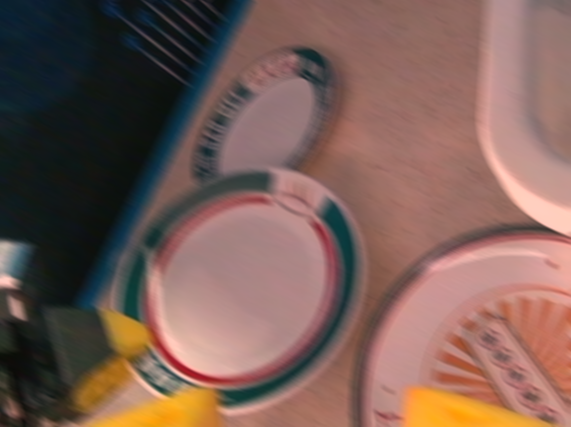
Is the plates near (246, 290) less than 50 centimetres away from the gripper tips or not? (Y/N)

Y

